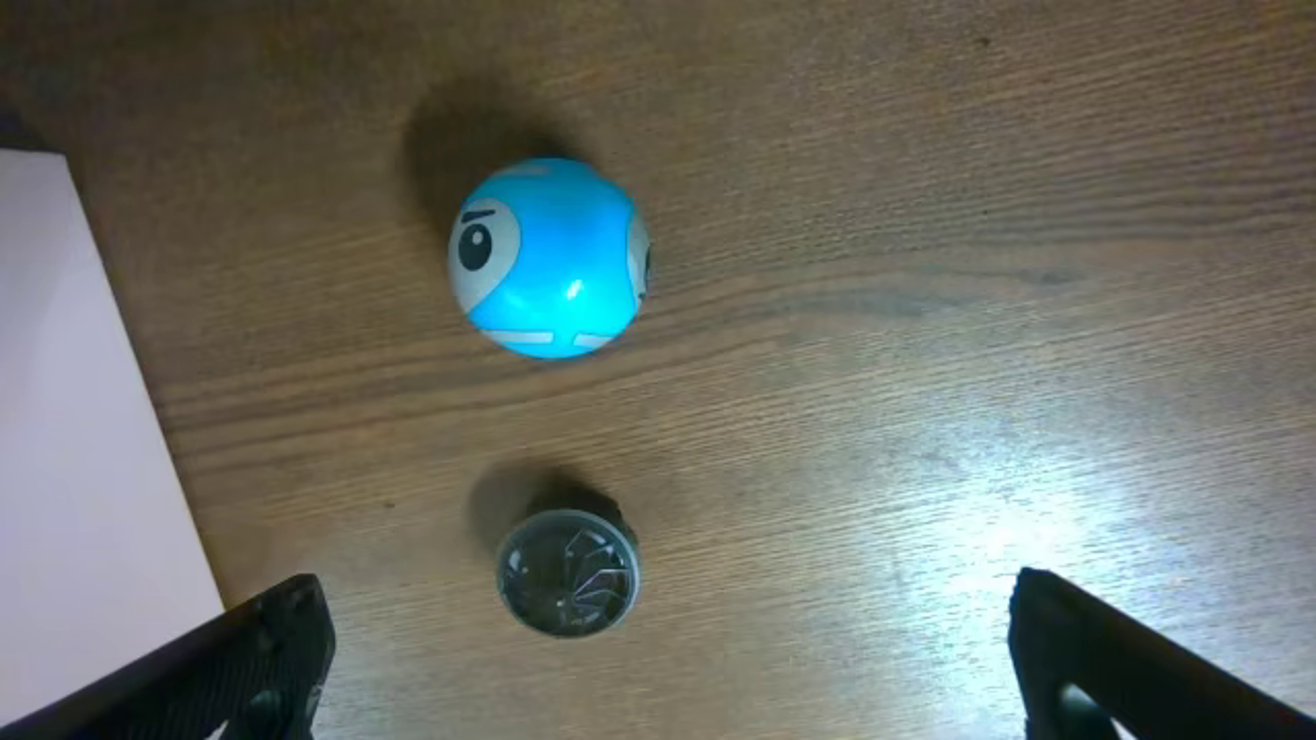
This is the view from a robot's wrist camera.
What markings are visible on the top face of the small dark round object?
It bears thin, pale, angular lines on a dark background.
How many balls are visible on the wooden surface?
One ball
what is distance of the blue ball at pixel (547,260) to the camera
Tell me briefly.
179 mm.
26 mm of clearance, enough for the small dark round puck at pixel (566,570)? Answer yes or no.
no
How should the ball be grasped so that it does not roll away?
Close both fingers evenly around its sides
